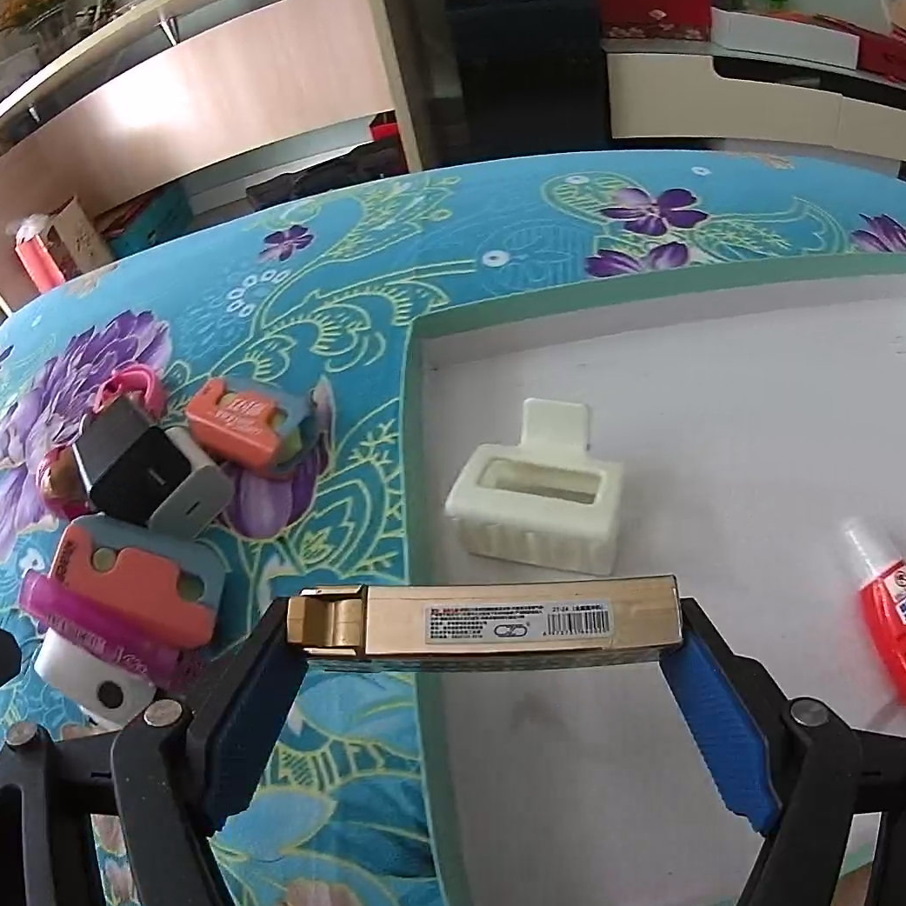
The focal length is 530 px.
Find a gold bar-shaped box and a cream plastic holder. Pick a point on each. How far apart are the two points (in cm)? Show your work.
Gold bar-shaped box: at (483, 619), depth ≈ 10.1 cm
Cream plastic holder: at (536, 506), depth ≈ 15.5 cm
Gap across the image ≈ 2.4 cm
Depth gap = 15.5 - 10.1 = 5.4 cm
Total distance = sqrt(gap across the image^2 + depth gap^2) = sqrt(2.4^2 + 5.4^2) = 5.9 cm
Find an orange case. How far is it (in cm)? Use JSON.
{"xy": [244, 423], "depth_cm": 22.1}
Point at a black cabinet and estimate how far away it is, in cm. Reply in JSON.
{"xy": [518, 32], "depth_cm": 85.9}
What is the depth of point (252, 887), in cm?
12.2
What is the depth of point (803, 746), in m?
0.062
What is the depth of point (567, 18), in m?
0.825
